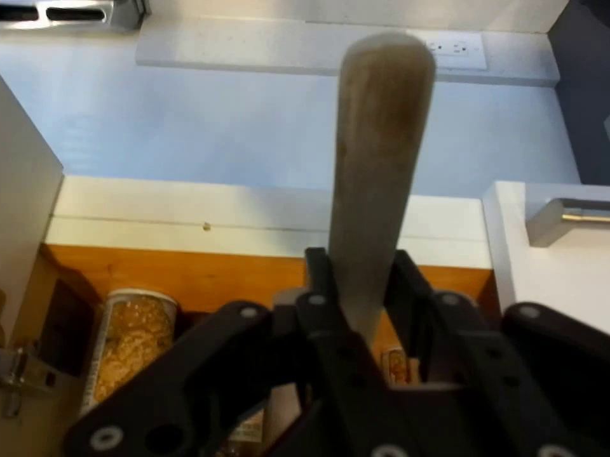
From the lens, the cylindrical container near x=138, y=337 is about 33cm away.
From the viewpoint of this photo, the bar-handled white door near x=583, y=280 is 27cm away.
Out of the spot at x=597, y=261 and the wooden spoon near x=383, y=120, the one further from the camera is the spot at x=597, y=261.
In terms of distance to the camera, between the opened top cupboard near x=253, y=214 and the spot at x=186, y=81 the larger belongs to the spot at x=186, y=81.
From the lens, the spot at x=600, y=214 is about 25cm away.
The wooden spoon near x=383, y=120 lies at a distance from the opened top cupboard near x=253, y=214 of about 19cm.
